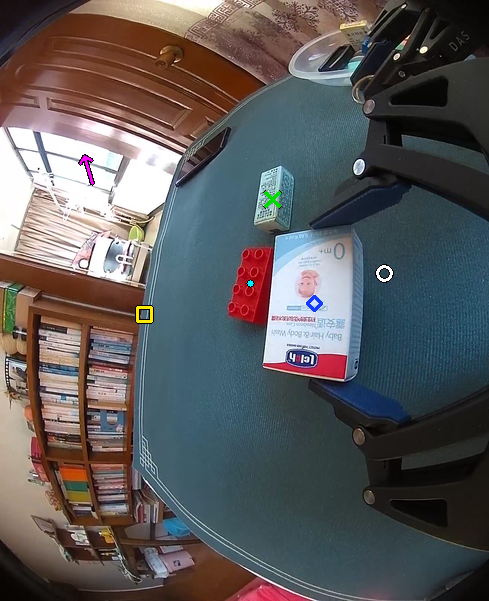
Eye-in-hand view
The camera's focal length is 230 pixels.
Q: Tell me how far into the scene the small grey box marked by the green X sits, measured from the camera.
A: About 18.8cm
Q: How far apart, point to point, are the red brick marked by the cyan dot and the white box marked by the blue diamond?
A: About 9.2cm
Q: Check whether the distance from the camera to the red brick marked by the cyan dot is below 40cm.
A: Yes
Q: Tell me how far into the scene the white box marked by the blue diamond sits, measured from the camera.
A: About 10.6cm
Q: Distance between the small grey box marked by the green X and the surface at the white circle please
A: About 11.3cm
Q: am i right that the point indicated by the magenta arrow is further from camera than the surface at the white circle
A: Yes
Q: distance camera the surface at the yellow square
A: About 41.3cm
